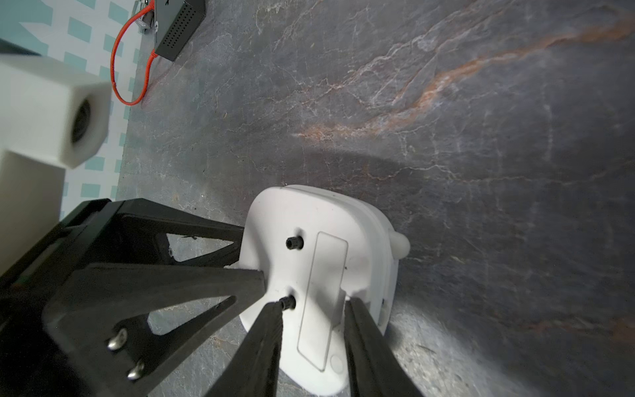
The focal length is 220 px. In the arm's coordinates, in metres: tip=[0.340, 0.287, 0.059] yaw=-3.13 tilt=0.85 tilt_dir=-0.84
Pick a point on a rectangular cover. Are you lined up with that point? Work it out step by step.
Rectangular cover: at (326, 275)
Going straight down, the gripper lands at: (328, 311)
Error right in the picture ~ -0.001 m
Error up in the picture ~ 0.015 m
Picture right, in the arm's axes = (cos(yaw), sin(yaw)) = (cos(-3.13), sin(-3.13)) = (-1.000, -0.012)
Picture up, in the arm's axes = (-sin(yaw), cos(yaw)) = (0.012, -1.000)
Move = error right * picture right + error up * picture up = -0.001 * (-1.000, -0.012) + 0.015 * (0.012, -1.000) = (0.001, -0.015) m
New position = tip + move = (0.340, 0.287) + (0.001, -0.015) = (0.341, 0.272) m
Distance to move = sqrt(0.001**2 + (-0.015)**2) = 0.015 m
Lined up (within 0.02 m)? 0.015 < 0.02, so yes
